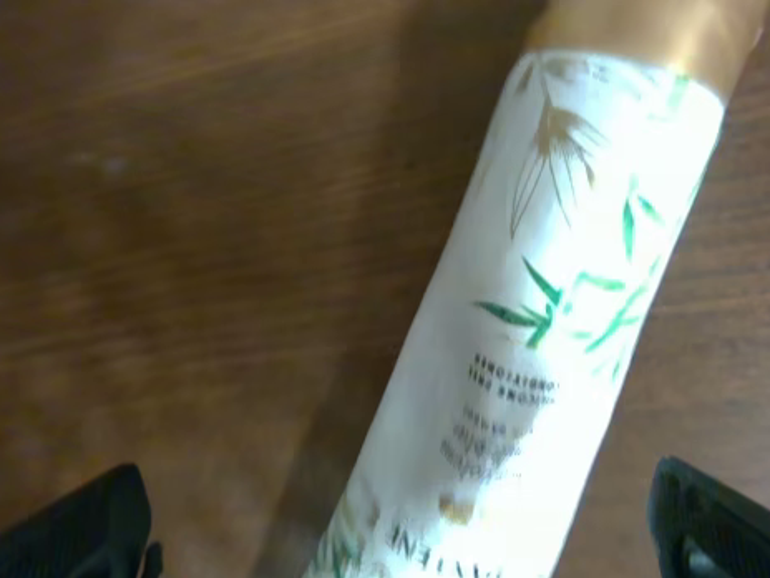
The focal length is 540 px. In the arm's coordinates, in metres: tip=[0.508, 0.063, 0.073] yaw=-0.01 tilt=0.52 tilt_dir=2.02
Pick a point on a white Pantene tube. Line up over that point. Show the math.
White Pantene tube: at (530, 407)
Going straight down, the gripper lands at: (459, 408)
Offset right in the picture ~ 0.023 m
Offset up in the picture ~ 0.010 m
Picture right, in the arm's axes = (cos(yaw), sin(yaw)) = (cos(-0.01), sin(-0.01)) = (1.000, -0.010)
Picture up, in the arm's axes = (-sin(yaw), cos(yaw)) = (0.010, 1.000)
Move = offset right * picture right + offset up * picture up = 0.023 * (1.000, -0.010) + 0.010 * (0.010, 1.000) = (0.023, 0.010) m
Goal = tip + move = (0.508, 0.063) + (0.023, 0.010) = (0.531, 0.073) m
Length of the move = sqrt(0.023**2 + 0.010**2) = 0.025 m
Lined up already (within 0.02 m)? 0.025 >= 0.02, so no
